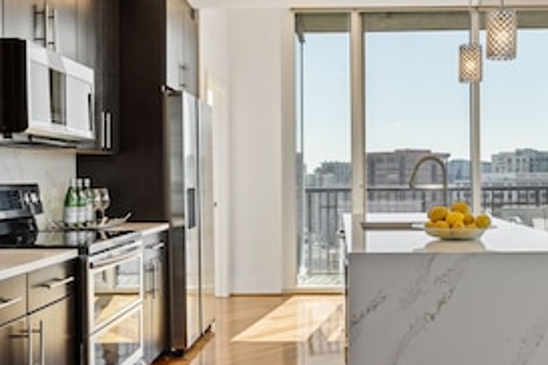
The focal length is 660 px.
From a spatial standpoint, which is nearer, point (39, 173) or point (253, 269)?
point (39, 173)

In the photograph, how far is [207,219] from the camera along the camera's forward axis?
4.89 m

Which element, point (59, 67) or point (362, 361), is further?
point (59, 67)

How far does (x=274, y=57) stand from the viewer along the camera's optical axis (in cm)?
620

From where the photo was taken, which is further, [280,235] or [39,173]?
[280,235]

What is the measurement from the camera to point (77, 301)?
9.01 ft

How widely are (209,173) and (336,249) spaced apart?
1.85m

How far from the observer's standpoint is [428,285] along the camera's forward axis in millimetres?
2375

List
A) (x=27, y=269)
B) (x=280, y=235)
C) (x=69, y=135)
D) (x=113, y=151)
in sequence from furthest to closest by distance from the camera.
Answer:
(x=280, y=235) → (x=113, y=151) → (x=69, y=135) → (x=27, y=269)

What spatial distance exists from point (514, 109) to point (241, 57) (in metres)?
2.60

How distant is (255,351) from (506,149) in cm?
323

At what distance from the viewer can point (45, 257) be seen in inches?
97.8

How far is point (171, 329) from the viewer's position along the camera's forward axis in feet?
13.8

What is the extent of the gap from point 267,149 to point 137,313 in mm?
3049

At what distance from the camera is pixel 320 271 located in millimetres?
6341

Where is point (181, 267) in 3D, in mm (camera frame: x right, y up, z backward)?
(-573, -541, -4264)

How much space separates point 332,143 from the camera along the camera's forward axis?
244 inches

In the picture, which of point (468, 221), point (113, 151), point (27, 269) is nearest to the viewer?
point (27, 269)

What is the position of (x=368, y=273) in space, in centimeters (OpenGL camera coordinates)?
(35, -33, -240)

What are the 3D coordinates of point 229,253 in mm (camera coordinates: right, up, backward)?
(-396, -664, -6233)

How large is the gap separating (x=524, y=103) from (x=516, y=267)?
4.09m

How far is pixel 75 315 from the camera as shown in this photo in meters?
2.75

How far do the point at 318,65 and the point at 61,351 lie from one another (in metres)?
4.17
